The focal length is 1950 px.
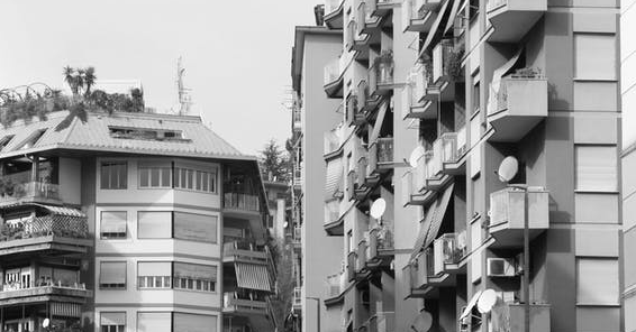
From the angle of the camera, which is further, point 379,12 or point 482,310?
point 379,12

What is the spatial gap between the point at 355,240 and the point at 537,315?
87.0ft

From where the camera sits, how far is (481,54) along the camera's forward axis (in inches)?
2114

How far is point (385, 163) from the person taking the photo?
226 ft

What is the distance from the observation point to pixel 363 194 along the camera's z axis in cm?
7302

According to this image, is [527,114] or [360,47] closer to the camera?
[527,114]

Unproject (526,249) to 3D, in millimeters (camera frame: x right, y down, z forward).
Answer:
(5021, 2019, 47106)

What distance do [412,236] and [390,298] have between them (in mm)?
3338

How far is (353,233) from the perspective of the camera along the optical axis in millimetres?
76096

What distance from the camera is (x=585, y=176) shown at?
164ft

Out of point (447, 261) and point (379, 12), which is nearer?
point (447, 261)

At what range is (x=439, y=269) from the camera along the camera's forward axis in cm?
5764

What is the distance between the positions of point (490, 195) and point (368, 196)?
2194cm

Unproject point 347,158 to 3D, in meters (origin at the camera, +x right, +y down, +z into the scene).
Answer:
(1.19, -0.29, 78.04)

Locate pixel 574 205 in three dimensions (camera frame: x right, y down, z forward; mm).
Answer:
(6538, 1019, 49865)

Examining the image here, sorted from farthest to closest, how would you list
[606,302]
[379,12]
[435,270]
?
1. [379,12]
2. [435,270]
3. [606,302]

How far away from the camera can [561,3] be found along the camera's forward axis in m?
50.7

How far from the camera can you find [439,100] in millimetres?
59202

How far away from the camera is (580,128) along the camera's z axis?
50136mm

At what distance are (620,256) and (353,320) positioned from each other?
27.4 metres

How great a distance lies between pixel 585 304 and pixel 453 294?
32.7 feet

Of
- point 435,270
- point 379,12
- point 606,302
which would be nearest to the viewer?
point 606,302

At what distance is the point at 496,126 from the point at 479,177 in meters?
3.24
